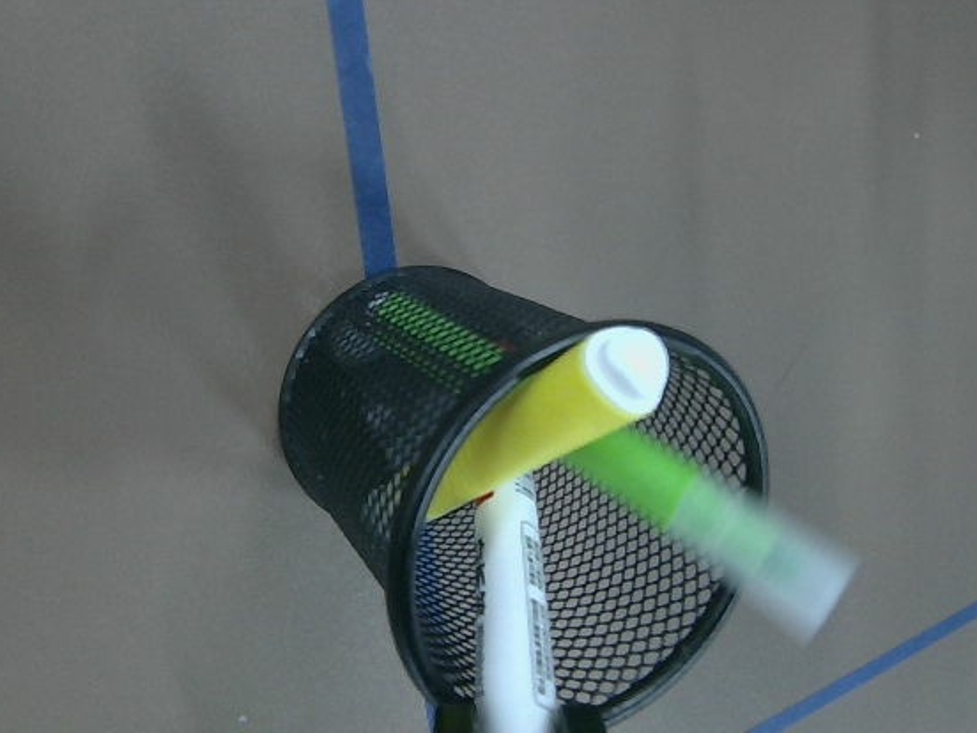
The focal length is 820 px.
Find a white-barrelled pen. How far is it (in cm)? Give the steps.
Position in the image: (514, 629)
Edges: (484, 605), (547, 605)
Apparent size = 547 - 484 = 63 px
Actual size ≈ 1.4 cm
Distance = focal length × actual size / apparent size = 820 × 1.4 / 63 = 18.2 cm
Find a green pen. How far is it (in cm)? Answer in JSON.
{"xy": [669, 494], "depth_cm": 17.0}
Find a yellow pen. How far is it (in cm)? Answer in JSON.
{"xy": [537, 424], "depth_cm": 16.0}
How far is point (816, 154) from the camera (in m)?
0.300
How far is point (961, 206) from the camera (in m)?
0.341
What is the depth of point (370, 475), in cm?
17.6
